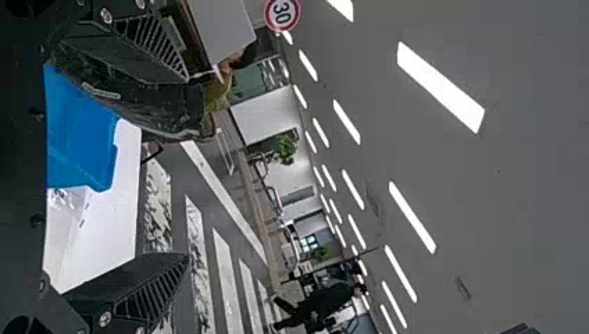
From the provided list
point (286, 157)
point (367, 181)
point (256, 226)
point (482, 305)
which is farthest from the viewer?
point (286, 157)

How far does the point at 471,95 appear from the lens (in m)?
2.437

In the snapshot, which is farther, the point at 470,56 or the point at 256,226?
the point at 256,226

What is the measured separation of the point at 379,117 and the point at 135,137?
394.6cm

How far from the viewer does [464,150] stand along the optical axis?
2794mm

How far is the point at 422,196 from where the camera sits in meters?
4.000

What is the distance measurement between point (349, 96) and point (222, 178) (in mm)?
2698

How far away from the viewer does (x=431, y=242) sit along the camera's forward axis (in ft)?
13.809

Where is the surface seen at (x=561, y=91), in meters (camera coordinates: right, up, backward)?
(1.526, 0.433, -1.740)

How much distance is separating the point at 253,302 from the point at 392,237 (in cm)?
291.2

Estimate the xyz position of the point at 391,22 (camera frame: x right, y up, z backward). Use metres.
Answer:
(0.991, 1.540, -3.242)

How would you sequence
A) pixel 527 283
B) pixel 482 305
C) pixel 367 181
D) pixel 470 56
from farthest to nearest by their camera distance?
1. pixel 367 181
2. pixel 482 305
3. pixel 527 283
4. pixel 470 56

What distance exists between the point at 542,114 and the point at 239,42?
1.918m

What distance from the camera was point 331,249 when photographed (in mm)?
8478

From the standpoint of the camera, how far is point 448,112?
283.2cm

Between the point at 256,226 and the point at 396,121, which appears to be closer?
the point at 396,121

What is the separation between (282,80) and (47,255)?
819.2 centimetres

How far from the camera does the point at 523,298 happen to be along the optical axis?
108.15 inches

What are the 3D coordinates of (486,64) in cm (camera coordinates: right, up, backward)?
(137.5, 73.9, -219.4)

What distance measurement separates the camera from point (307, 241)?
8.471 meters

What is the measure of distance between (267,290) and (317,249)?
9.449 ft

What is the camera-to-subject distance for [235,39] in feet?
4.320

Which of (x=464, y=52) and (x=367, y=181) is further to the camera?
(x=367, y=181)
